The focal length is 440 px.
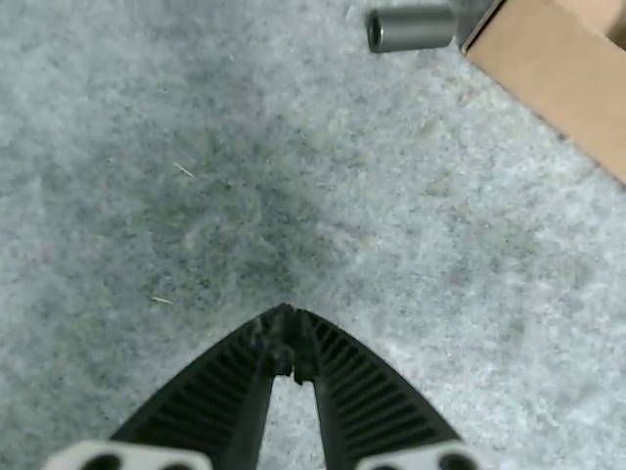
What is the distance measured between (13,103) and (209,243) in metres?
0.092

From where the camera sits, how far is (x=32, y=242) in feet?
0.504

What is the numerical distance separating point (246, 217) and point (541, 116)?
14.0 cm

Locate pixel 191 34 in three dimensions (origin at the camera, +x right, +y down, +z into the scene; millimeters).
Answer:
(-55, -84, 184)

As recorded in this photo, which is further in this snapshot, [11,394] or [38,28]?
[38,28]

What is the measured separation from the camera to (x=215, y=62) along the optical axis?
18.3 centimetres

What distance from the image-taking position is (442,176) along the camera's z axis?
18.8cm

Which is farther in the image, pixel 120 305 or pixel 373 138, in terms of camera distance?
pixel 373 138

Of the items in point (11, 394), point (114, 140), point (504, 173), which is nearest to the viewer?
point (11, 394)

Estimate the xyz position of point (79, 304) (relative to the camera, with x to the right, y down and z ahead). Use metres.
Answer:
(-0.084, 0.023, 0.151)

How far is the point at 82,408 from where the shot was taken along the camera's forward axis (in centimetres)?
14.6

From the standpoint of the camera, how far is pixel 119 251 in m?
0.157

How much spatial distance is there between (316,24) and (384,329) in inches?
5.26

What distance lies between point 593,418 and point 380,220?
11.3 centimetres

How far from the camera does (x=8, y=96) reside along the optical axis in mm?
167

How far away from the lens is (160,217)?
162 mm

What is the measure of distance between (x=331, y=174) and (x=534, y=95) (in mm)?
98

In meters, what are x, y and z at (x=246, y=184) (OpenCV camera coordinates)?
(-0.030, -0.020, 0.171)

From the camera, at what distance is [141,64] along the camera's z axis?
178 millimetres

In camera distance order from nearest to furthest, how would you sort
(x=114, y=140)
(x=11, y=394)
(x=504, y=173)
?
(x=11, y=394), (x=114, y=140), (x=504, y=173)

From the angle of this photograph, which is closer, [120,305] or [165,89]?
[120,305]

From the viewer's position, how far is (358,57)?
0.195 m

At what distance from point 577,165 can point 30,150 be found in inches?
8.89
